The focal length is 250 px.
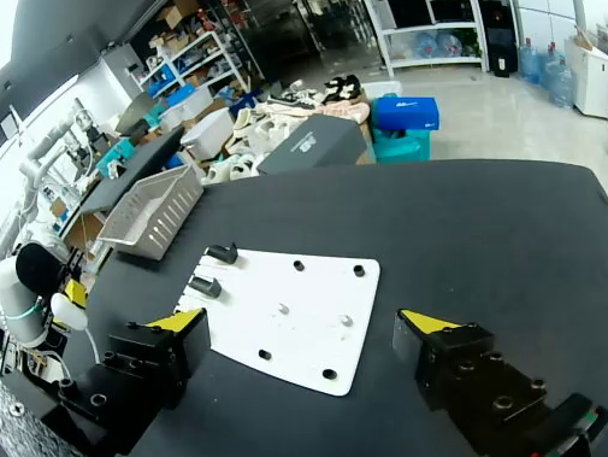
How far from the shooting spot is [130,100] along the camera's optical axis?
348.9 cm

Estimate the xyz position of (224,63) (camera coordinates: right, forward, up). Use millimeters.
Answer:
(-1126, 2915, 2326)

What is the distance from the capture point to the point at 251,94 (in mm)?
3150

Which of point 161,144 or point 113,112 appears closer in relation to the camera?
point 161,144

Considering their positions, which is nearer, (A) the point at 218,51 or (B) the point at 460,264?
(B) the point at 460,264

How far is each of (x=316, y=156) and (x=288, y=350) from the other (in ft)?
1.97

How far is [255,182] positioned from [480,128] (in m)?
1.76

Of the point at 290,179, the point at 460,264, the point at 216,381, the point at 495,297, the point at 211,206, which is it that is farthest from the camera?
the point at 211,206

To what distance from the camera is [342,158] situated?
786 millimetres

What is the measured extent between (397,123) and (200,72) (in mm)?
3506

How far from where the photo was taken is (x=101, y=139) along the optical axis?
1110mm

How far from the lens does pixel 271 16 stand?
312.5cm

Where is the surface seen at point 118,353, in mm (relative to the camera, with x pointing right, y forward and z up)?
(-60, 59, -42)

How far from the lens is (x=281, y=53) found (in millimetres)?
3734

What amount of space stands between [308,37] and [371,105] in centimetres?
345.4

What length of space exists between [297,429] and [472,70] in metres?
3.25

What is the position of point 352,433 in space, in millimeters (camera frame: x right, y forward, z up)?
(46, 182, -197)

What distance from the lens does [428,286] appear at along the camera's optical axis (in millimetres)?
249

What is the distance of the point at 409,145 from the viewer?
1100 millimetres

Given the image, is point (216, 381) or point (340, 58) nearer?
point (216, 381)

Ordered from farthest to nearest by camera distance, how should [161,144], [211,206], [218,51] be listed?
[218,51] > [161,144] > [211,206]

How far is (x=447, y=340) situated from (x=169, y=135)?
1749 millimetres

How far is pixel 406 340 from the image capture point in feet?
0.33
